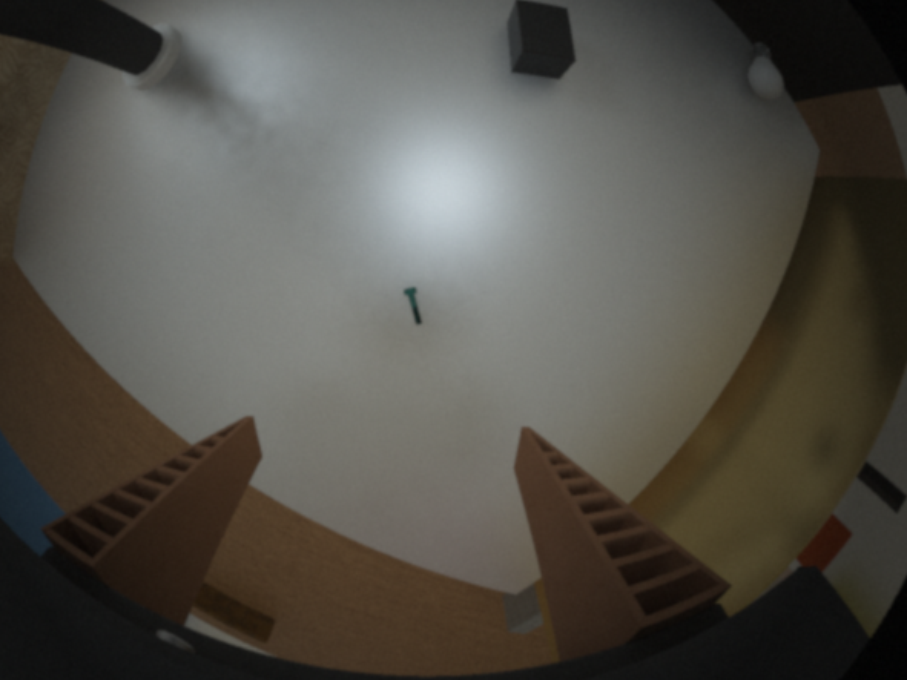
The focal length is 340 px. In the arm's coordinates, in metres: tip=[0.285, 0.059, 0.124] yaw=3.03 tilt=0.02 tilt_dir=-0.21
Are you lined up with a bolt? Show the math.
Bolt: pixel (413, 303)
Spot straight below the gripper: (415, 302)
Error right in the picture ~ -0.001 m
Error up in the picture ~ -0.001 m
Picture right, in the arm's axes = (cos(yaw), sin(yaw)) = (cos(3.03), sin(3.03)) = (-0.994, 0.111)
Picture up, in the arm's axes = (-sin(yaw), cos(yaw)) = (-0.111, -0.994)
Move = error right * picture right + error up * picture up = -0.001 * (-0.994, 0.111) + (-0.001) * (-0.111, -0.994) = (0.001, 0.001) m
New position = tip + move = (0.285, 0.059) + (0.001, 0.001) = (0.286, 0.060) m
Length of the move = sqrt(0.001**2 + 0.001**2) = 0.001 m
Lined up (within 0.02 m)? 0.001 < 0.02, so yes
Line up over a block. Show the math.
Block: pixel (540, 39)
Spot straight below the gripper: (415, 302)
Error right in the picture ~ 0.100 m
Error up in the picture ~ 0.237 m
Picture right, in the arm's axes = (cos(yaw), sin(yaw)) = (cos(3.03), sin(3.03)) = (-0.994, 0.111)
Picture up, in the arm's axes = (-sin(yaw), cos(yaw)) = (-0.111, -0.994)
Move = error right * picture right + error up * picture up = 0.100 * (-0.994, 0.111) + 0.237 * (-0.111, -0.994) = (-0.126, -0.224) m
New position = tip + move = (0.285, 0.059) + (-0.126, -0.224) = (0.159, -0.165) m
Length of the move = sqrt((-0.126)**2 + (-0.224)**2) = 0.257 m
Lined up before moving (within 0.02 m)? 0.257 >= 0.02, so no
